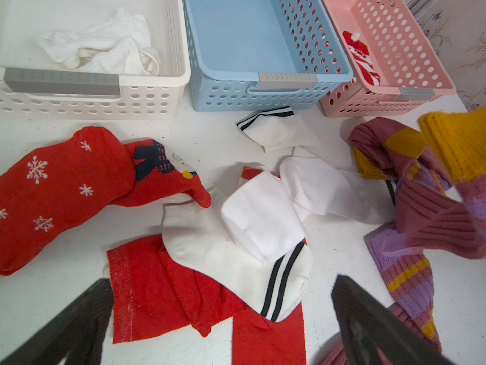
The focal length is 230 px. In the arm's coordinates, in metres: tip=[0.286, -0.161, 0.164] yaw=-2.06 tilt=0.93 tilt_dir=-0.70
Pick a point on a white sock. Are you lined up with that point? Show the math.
White sock: at (202, 248)
Where the gripper would land, going straight down: (184, 279)
Gap right in the image ~ 0.015 m
Gap up in the image ~ 0.026 m
Image right, in the arm's axes = (cos(yaw), sin(yaw)) = (cos(-2.06), sin(-2.06)) = (-0.470, -0.883)
Image up, in the arm's axes = (-sin(yaw), cos(yaw)) = (0.883, -0.470)
Move = gap right * image right + gap up * image up = 0.015 * (-0.470, -0.883) + 0.026 * (0.883, -0.470) = (0.016, -0.025) m
Target = tip + move = (0.286, -0.161) + (0.016, -0.025) = (0.302, -0.186) m
Length of the move = sqrt(0.016**2 + (-0.025)**2) = 0.030 m
Lined up (within 0.02 m)? 0.030 >= 0.02, so no
